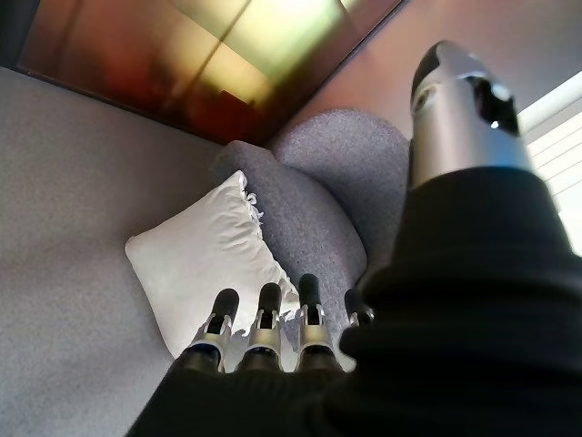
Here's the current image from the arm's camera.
Say the depth of point (25,274). Answer: roughly 63.6 centimetres
Is the camera closer to point (69,307) than to point (536,124)? Answer: yes
Compute the depth of point (113,403) in camera coordinates. Answer: roughly 63.0 centimetres
Estimate how far from the lens point (440,35) is. Answer: roughly 123.9 centimetres
Given point (227,104) and point (542,29), return the one closer to the camera. Answer: point (542,29)
